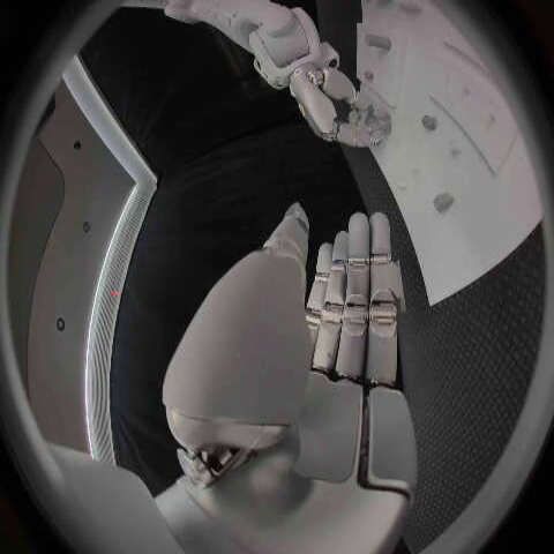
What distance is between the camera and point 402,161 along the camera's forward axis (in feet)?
0.651

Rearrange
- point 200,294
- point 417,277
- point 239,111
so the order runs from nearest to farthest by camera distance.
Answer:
1. point 417,277
2. point 200,294
3. point 239,111

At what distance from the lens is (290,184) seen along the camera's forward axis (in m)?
0.924

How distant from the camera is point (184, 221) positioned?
985 mm

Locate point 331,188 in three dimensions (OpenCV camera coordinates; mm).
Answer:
(305, -429, 866)

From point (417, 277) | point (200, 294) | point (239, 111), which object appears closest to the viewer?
point (417, 277)

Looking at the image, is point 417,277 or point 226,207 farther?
point 226,207

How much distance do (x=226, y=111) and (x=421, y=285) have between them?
156.2cm

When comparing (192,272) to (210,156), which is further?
(210,156)

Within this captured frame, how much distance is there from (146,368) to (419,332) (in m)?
1.168

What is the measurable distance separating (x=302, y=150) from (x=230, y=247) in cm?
78.9

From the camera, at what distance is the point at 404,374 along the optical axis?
0.240m

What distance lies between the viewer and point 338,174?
897 mm

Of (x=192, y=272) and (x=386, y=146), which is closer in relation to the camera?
(x=386, y=146)

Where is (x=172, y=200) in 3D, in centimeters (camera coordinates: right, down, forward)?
(-92.7, -53.7, 111.6)

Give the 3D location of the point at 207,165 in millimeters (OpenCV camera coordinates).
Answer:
(-653, -803, 1191)

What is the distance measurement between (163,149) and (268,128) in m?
1.029

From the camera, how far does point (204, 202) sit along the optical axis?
1007 mm

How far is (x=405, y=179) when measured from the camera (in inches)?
7.90

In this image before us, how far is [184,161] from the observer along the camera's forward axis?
1264 mm

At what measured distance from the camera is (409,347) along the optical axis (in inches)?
9.26

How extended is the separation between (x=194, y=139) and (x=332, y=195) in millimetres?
1307

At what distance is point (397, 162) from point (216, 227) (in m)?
0.915
